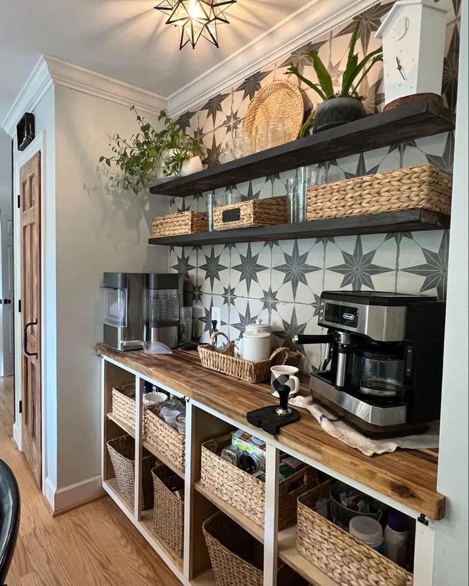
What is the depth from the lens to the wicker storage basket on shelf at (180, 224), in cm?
199.3
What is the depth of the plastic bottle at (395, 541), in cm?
105.5
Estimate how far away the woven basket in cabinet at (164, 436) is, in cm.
169.7
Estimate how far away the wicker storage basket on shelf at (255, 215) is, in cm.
155.0
